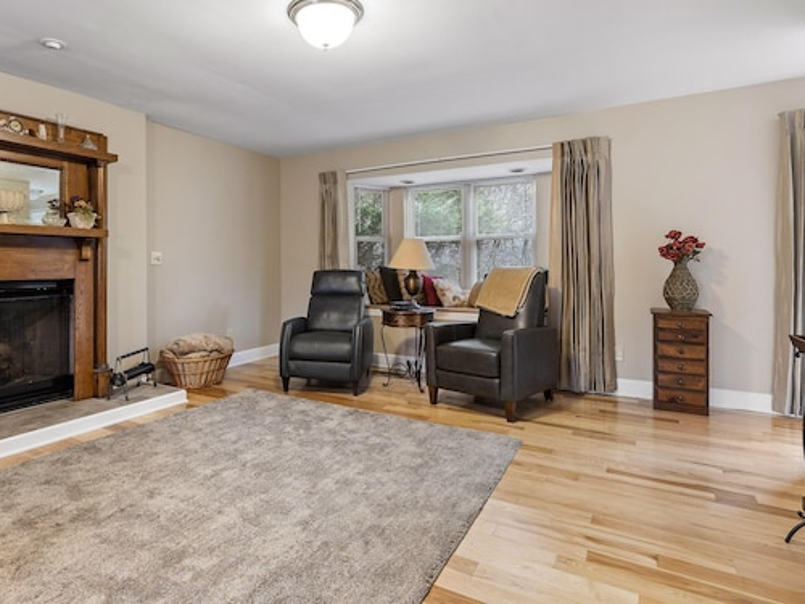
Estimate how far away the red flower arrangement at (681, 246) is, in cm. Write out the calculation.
Edges: (664, 236), (702, 252)
Real size ≈ 30.4 cm
Size in pixels = sqrt((702 - 664)^2 + (252 - 236)^2) = 41 px
Focal length ≈ 480 px
Depth = focal length * real size / size in pixels = 480 * 30.4 / 41 = 355.9 cm
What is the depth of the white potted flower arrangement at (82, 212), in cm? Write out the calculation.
Edges: (78, 195), (78, 228)
Real size ≈ 24.2 cm
Size in pixels = 228 - 195 = 33 px
Depth = focal length * real size / size in pixels = 480 * 24.2 / 33 = 352.0 cm
